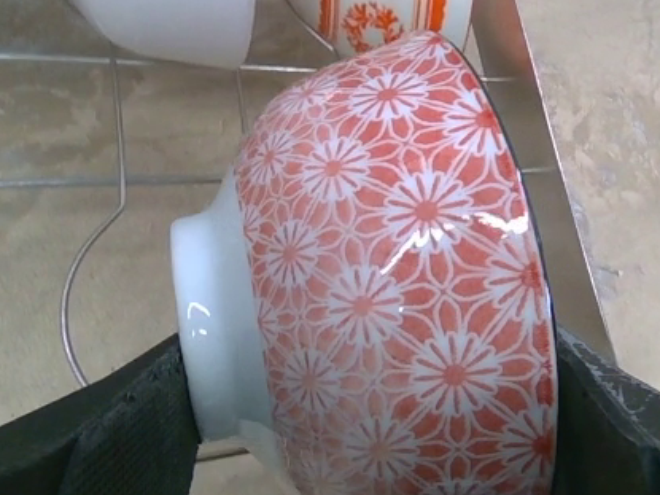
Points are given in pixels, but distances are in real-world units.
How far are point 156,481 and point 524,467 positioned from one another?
61 millimetres

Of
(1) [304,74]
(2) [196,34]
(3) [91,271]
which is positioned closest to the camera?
(2) [196,34]

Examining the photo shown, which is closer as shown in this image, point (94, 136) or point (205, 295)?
point (205, 295)

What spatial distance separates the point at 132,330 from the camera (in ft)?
0.798

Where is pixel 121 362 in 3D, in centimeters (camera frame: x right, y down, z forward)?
(-6.8, 3.8, 23.9)

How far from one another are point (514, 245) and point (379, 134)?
0.094ft

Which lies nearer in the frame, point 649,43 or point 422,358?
point 422,358

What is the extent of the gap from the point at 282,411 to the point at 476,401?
32mm

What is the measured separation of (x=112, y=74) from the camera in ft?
0.880

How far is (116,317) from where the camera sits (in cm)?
24.3

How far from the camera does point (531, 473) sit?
104 millimetres

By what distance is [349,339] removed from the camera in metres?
0.105

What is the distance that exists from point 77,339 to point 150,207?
52 millimetres

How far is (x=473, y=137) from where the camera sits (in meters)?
0.106

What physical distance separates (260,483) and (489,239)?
167 millimetres

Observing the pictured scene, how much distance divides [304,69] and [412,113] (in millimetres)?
193

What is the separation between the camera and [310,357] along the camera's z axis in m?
0.108

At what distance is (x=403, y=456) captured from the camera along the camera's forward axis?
0.106 metres

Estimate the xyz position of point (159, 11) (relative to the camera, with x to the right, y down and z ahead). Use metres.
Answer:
(-0.043, -0.060, 0.179)

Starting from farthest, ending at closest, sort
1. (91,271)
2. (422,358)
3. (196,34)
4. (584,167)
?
(584,167)
(91,271)
(196,34)
(422,358)

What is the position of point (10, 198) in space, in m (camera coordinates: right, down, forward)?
(-0.107, -0.017, 0.244)

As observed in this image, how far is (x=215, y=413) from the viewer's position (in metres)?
0.124
